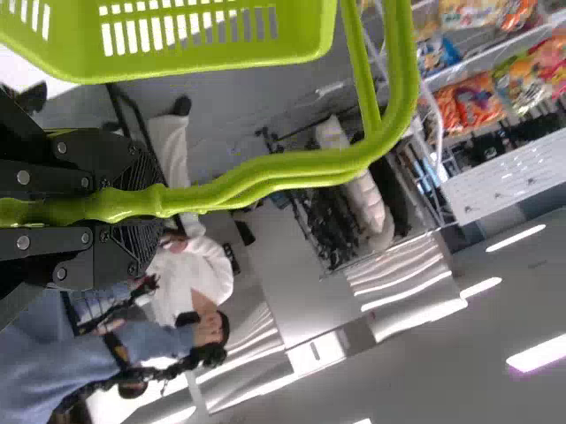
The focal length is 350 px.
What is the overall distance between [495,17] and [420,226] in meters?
2.378

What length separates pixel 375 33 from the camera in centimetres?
255.4

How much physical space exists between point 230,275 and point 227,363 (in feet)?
6.494

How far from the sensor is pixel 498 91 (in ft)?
4.578

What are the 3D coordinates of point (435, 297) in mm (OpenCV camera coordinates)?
(1590, 922, 3588)

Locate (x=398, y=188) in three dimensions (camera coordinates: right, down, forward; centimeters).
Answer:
(106.2, -18.4, 317.6)

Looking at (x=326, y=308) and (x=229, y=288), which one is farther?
(x=326, y=308)

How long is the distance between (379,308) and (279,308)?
195.1 cm

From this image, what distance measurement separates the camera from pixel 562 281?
157.41 inches

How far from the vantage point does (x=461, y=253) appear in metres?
7.651

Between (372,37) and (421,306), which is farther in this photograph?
(421,306)

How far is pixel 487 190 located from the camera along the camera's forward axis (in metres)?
1.398

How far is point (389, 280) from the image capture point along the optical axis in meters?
3.610

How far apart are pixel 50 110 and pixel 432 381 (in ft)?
11.564

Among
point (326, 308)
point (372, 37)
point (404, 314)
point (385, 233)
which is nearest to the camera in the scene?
point (372, 37)

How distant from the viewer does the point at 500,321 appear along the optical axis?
364.7 centimetres

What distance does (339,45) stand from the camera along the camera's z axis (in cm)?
256.0
